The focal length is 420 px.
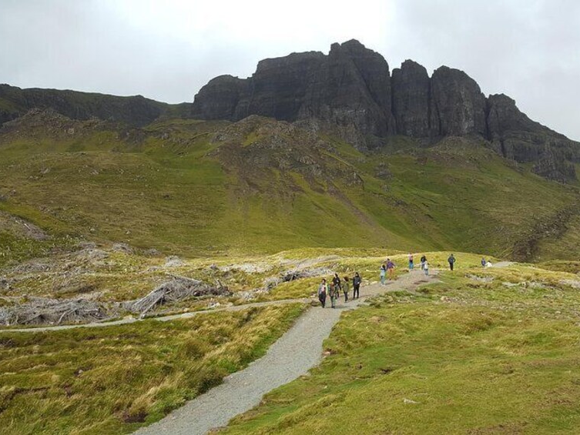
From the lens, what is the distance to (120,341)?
106 feet

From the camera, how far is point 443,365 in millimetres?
22319

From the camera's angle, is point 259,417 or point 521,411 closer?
point 521,411

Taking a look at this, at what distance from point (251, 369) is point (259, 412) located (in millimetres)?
7659

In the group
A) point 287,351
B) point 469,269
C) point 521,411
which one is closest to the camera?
point 521,411

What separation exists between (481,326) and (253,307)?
71.4 ft

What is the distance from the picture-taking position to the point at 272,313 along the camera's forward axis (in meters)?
39.4

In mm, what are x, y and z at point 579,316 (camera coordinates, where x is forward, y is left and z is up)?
(32995, -23284, -7947)

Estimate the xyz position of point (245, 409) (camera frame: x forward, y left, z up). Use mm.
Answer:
(20310, 2160, -9376)

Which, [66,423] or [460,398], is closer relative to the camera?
[460,398]

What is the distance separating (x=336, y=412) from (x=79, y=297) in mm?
53041

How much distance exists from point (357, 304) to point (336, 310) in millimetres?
3403

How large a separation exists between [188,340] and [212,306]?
14321 millimetres

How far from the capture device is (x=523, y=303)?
40.5 meters

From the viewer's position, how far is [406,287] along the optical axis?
50.6 meters

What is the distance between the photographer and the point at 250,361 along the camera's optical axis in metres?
28.7

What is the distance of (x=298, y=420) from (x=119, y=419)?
9.68m

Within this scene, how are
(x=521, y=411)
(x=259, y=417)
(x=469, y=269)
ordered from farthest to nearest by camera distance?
(x=469, y=269)
(x=259, y=417)
(x=521, y=411)

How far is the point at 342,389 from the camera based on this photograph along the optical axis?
2074cm

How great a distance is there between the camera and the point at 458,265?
257 ft

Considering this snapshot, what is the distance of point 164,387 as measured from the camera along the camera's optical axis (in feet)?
76.5

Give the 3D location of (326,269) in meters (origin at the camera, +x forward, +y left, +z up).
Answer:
(74.43, -6.51, -9.42)

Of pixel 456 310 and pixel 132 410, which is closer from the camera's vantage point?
pixel 132 410
